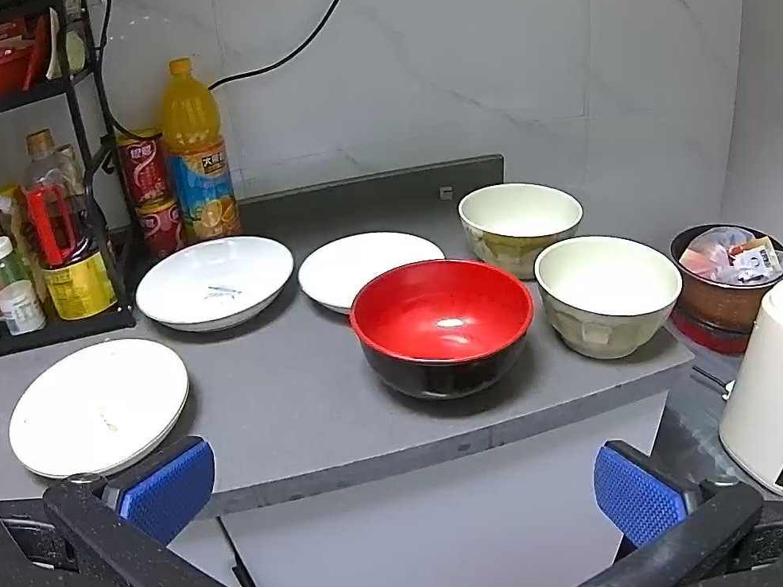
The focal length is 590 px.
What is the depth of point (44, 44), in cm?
52.6
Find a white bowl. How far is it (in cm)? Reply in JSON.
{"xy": [609, 294], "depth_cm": 61.0}
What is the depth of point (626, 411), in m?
0.557
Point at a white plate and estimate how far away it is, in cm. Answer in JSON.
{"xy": [110, 401], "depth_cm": 54.4}
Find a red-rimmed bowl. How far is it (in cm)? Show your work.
Pixel: (441, 330)
Endpoints: (353, 329), (528, 329)
Size in pixels = 528 - 353 = 175 px
True size ≈ 15.7 cm
Distance from the camera = focal length · true size / size in pixels = 590 · 15.7 / 175 = 52.9 cm
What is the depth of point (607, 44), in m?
0.884
